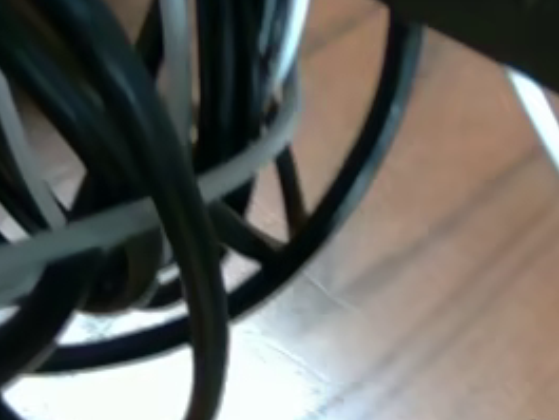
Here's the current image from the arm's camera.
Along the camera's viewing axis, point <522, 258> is 0.221 m out.
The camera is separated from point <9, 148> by 0.132 m.
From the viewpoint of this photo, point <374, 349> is 0.199 m away.
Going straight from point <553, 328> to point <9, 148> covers 0.186 m.
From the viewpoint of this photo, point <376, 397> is 0.203 m away.
